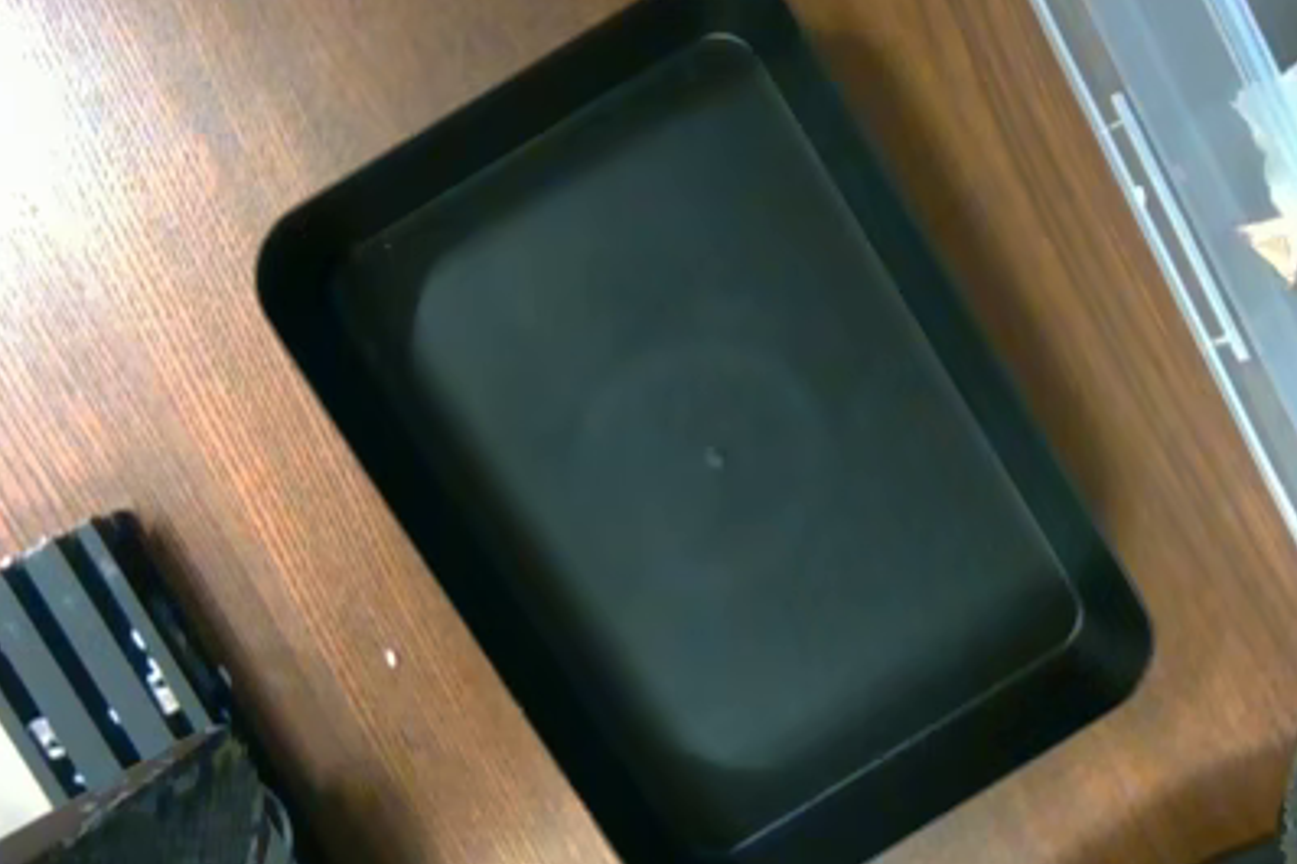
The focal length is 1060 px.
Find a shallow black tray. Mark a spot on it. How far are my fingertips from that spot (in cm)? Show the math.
Where the fingertips would meet: pixel (773, 786), depth ~ 9.5 cm
Shallow black tray: pixel (624, 324), depth ~ 36.4 cm
Forward = object depth - fingertip depth = 36.4 - 9.5 = 26.9 cm
Right of the fingertips ~ -5.4 cm
Down from the fingertips ~ -6.4 cm
Distance = sqrt(forward**2 + right**2 + down**2) = sqrt(26.9**2 + (-5.4)**2 + (-6.4)**2) = 28.2 cm
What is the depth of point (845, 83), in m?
0.37
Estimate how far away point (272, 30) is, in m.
0.35
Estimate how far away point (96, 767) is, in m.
0.35
